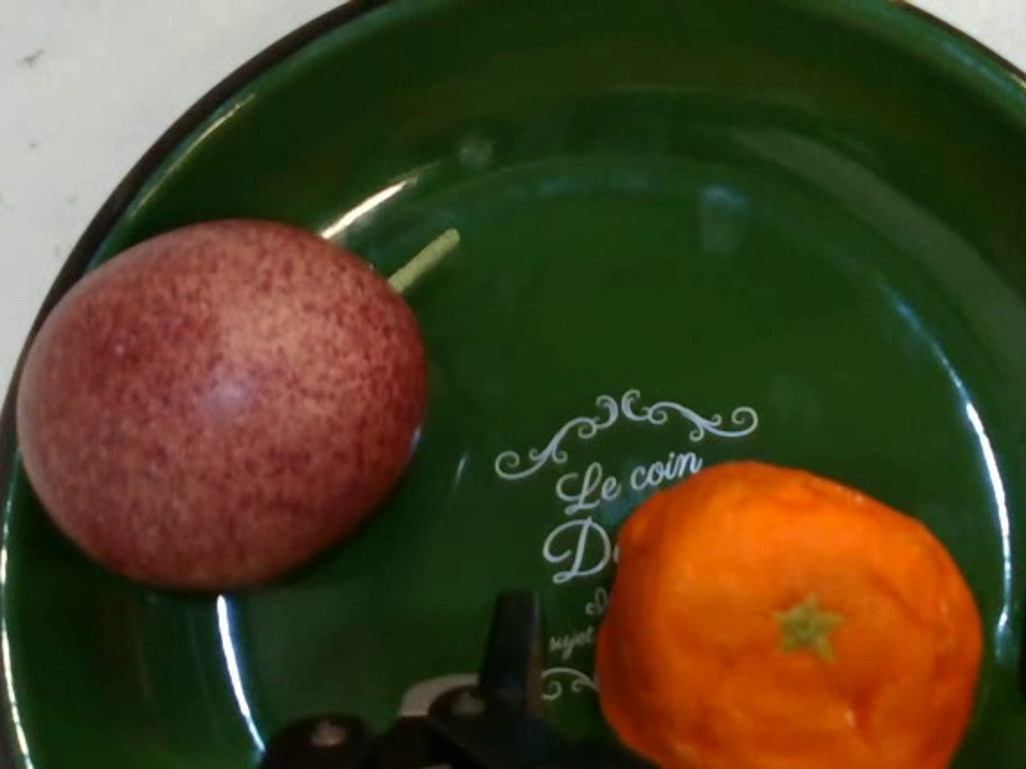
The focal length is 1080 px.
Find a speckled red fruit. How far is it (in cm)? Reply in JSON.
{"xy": [214, 405], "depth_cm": 16.3}
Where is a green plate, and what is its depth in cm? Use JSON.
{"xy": [809, 232], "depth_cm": 22.7}
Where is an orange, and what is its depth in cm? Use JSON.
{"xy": [791, 622], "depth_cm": 16.9}
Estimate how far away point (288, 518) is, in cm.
17.2
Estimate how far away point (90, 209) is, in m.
0.230
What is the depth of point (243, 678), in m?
0.213
